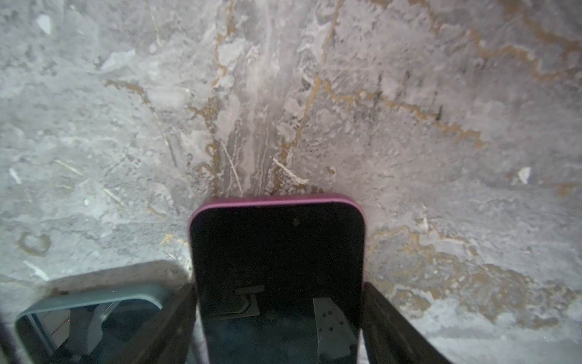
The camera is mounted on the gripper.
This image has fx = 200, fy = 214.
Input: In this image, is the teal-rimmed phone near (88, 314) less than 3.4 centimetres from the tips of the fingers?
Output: no
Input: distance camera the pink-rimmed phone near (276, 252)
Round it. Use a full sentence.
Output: The camera depth at the pink-rimmed phone near (276, 252) is 8 centimetres.
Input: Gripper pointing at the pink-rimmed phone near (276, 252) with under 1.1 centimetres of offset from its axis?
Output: no
